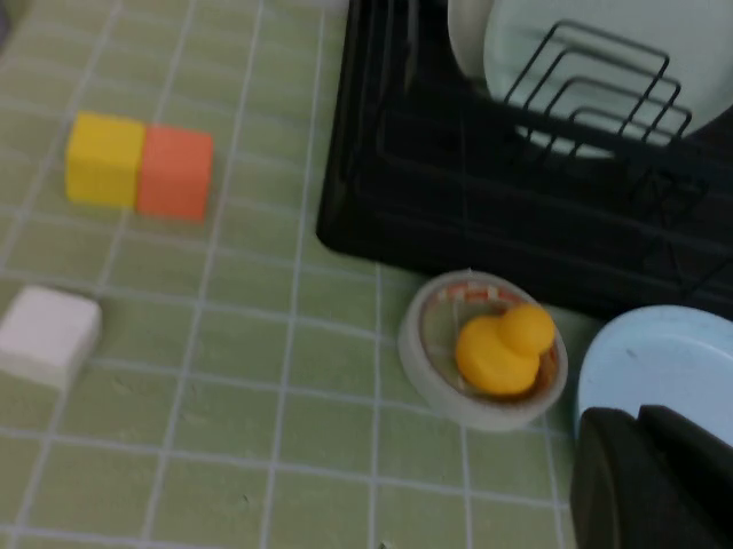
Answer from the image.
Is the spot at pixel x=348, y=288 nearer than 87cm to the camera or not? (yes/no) yes
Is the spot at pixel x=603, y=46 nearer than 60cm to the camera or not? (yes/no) yes
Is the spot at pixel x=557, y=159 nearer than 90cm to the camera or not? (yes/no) yes
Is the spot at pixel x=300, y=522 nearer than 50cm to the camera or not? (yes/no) yes
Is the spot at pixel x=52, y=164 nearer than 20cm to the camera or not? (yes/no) no
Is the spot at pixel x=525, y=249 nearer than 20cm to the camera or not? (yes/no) no
